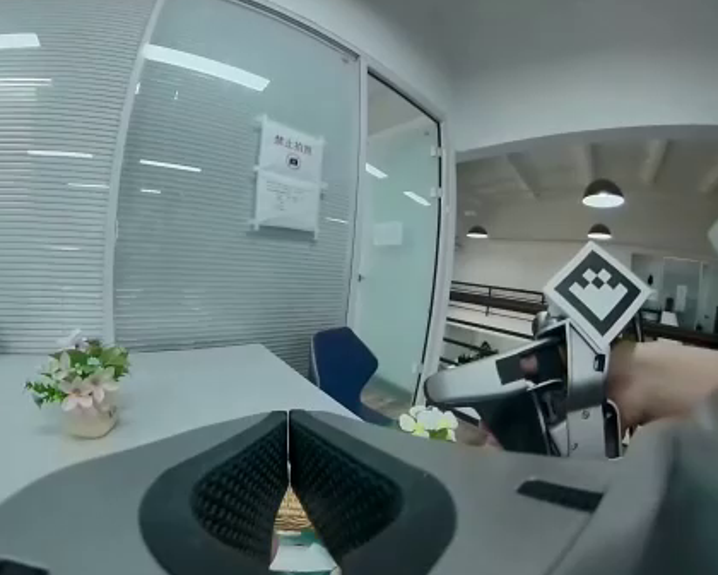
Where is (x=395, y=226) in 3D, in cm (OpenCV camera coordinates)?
(32.0, -50.9, 221.9)

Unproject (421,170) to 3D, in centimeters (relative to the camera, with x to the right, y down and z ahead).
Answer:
(53.7, -94.0, 206.5)

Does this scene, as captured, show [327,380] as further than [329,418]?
Yes

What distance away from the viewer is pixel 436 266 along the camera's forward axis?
206.7cm

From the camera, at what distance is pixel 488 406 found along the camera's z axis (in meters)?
0.20

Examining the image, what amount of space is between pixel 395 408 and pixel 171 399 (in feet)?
6.50

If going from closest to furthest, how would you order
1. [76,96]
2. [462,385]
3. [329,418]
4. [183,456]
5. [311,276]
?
[183,456]
[329,418]
[462,385]
[76,96]
[311,276]

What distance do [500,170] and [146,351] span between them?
17.408 feet

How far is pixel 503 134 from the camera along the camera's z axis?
188.3 cm

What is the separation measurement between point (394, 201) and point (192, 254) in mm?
1775

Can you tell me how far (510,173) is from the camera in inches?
164.98

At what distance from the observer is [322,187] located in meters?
1.17

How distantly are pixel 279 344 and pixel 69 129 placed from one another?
1186mm

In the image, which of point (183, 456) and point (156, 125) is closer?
point (183, 456)

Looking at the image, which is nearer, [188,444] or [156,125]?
[188,444]

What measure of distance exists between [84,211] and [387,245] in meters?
2.08

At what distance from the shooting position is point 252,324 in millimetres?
999

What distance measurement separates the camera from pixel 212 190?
32.38 inches

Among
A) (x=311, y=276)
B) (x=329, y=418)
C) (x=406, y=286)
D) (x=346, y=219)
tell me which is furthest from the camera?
(x=406, y=286)

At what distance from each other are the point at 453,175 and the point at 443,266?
74.1cm

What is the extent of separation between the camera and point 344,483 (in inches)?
2.87

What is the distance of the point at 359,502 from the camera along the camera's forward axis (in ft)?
0.22

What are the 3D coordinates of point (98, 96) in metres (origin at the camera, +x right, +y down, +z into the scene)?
(-0.815, -0.673, 0.455)
